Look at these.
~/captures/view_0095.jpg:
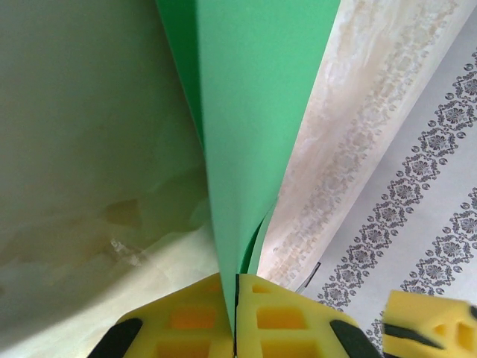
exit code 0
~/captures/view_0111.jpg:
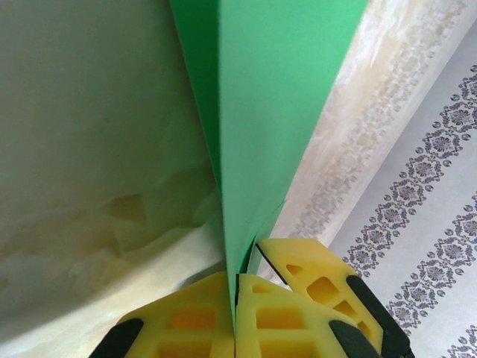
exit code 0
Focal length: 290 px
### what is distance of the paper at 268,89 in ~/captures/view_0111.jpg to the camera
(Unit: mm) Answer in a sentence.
Seen from the camera, the paper at 268,89 in ~/captures/view_0111.jpg lies at a depth of 81 mm.

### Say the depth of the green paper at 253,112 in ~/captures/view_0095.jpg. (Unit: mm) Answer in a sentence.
The depth at the green paper at 253,112 in ~/captures/view_0095.jpg is 84 mm.

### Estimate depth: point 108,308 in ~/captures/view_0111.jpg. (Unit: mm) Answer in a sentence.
The camera sees point 108,308 in ~/captures/view_0111.jpg at a depth of 90 mm.

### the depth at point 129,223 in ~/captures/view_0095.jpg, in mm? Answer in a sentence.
The camera sees point 129,223 in ~/captures/view_0095.jpg at a depth of 76 mm.

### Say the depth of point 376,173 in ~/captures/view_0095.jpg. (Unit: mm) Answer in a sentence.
Measured from the camera, point 376,173 in ~/captures/view_0095.jpg is 647 mm away.

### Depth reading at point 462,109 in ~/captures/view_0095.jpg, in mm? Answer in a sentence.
Point 462,109 in ~/captures/view_0095.jpg has a depth from the camera of 566 mm.

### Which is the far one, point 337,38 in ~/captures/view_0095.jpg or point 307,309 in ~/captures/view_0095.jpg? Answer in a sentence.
In terms of distance to the camera, between point 337,38 in ~/captures/view_0095.jpg and point 307,309 in ~/captures/view_0095.jpg the larger belongs to point 337,38 in ~/captures/view_0095.jpg.

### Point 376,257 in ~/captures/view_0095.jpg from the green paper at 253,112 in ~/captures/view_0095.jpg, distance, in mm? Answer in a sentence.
The estimated distance from the green paper at 253,112 in ~/captures/view_0095.jpg to point 376,257 in ~/captures/view_0095.jpg is 685 mm.

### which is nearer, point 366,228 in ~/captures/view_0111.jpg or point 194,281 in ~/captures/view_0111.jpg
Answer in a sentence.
In the depth comparison of point 366,228 in ~/captures/view_0111.jpg and point 194,281 in ~/captures/view_0111.jpg, the closer one is point 194,281 in ~/captures/view_0111.jpg.

